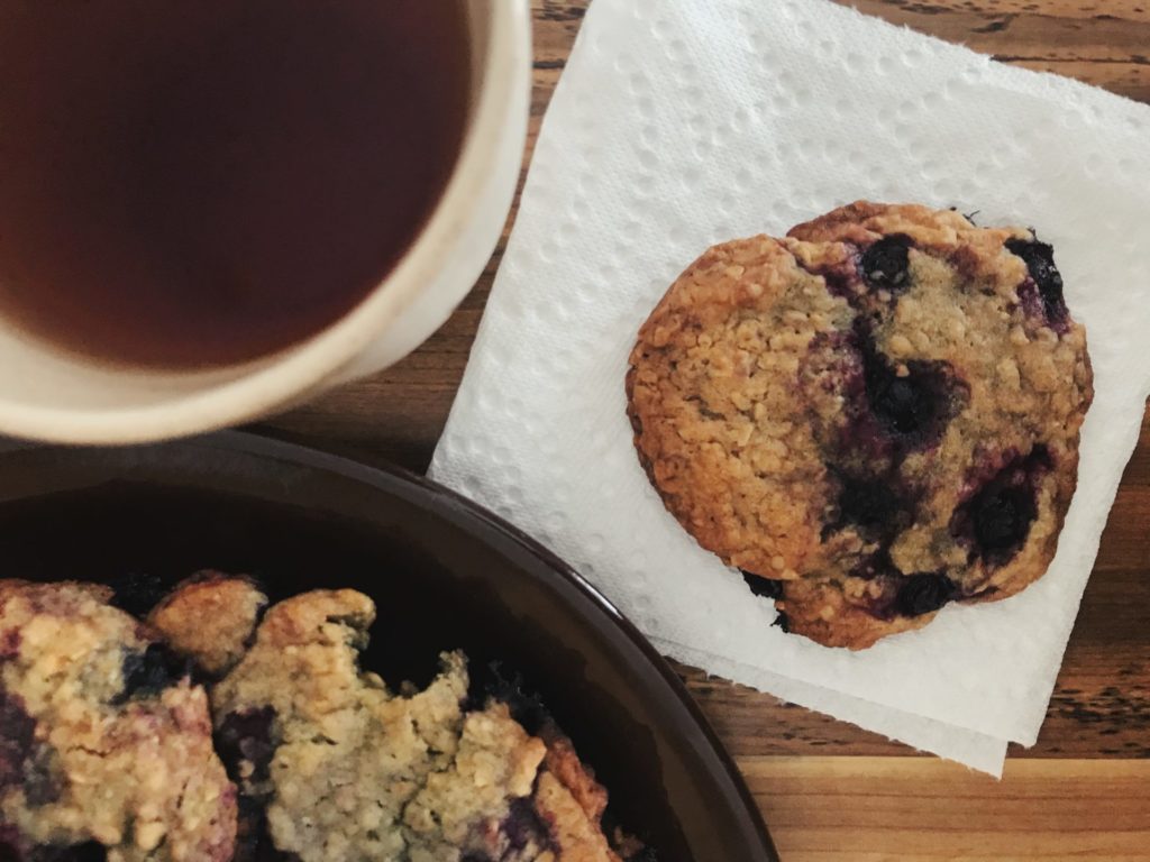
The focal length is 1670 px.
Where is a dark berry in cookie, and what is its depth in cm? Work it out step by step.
Position in the image: (1003, 510)
Edges: (971, 556), (1044, 446)
Span in pixels = √((1044 − 971)² + (556 − 446)²) = 132 px
Real span ≈ 2.0 cm
Distance from the camera = focal length × real span ÷ span in pixels = 1670 × 2.0 ÷ 132 = 25.3 cm
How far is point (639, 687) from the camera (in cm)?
24.8
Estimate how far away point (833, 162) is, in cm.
26.3
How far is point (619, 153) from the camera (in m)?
0.260
